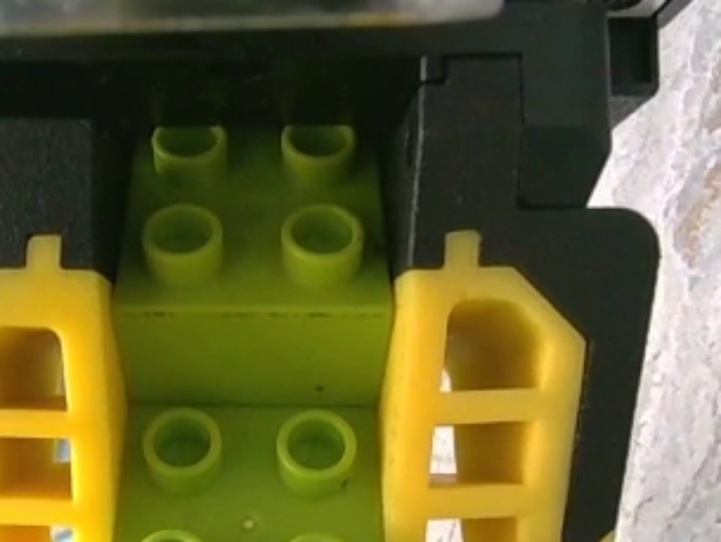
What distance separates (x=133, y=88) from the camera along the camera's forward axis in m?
0.099

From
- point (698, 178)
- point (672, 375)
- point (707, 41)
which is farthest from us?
point (707, 41)

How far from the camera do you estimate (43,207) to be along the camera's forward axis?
3.63 inches

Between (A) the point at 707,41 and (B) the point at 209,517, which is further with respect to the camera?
(A) the point at 707,41

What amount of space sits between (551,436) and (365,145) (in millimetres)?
41

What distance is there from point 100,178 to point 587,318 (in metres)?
0.053

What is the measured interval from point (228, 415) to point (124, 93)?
0.040 meters

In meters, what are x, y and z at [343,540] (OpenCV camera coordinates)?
(-0.002, 0.030, 0.103)

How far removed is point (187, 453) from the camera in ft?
0.353

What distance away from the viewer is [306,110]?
0.356ft

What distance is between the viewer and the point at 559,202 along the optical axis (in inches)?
3.83

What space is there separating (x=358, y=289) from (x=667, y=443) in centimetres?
14.0

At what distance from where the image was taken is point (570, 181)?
3.82 inches

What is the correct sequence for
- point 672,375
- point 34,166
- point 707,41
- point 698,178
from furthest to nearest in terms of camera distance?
point 707,41
point 698,178
point 672,375
point 34,166

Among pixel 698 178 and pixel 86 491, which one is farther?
pixel 698 178

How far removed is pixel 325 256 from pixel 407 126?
0.016m

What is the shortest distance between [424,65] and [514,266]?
0.072 ft

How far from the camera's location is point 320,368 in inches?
4.22

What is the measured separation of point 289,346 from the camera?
0.105 meters

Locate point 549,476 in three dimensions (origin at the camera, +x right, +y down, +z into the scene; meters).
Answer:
(0.020, 0.023, 0.103)

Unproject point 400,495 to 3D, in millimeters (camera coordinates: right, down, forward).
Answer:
(4, 25, 102)

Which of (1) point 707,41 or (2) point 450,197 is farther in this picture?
(1) point 707,41

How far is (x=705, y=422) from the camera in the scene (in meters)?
0.215
